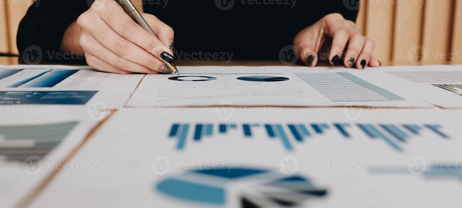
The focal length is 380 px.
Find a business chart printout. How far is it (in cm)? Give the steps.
Position in the image: (266, 89)
Edge pixels: (139, 87), (430, 105)
Size in the image = √((430 − 139)² + (105 − 87)²) = 292 px
True size ≈ 29.0 cm
Distance = focal length × true size / size in the image = 380 × 29.0 / 292 = 37.7 cm
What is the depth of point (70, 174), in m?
0.214
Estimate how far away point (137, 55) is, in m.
0.446
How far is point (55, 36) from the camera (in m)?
0.557
